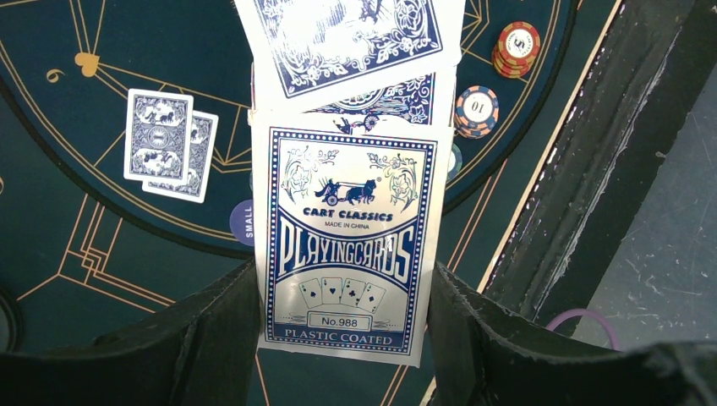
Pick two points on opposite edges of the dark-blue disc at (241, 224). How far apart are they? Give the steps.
Physical span ≈ 4.2 cm
Edge pixels: (240, 202), (242, 243)
Span in the image = sqrt((242 - 240)^2 + (243 - 202)^2) = 41 px
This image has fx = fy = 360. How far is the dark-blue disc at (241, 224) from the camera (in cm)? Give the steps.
Depth = focal length * physical span / span in the image = 360 * 4.2 / 41 = 36.9 cm
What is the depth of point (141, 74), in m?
0.348
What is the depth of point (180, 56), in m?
0.347
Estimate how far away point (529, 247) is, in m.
0.385
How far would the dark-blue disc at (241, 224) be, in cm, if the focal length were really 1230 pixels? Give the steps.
Depth = focal length * physical span / span in the image = 1230 * 4.2 / 41 = 126.0 cm
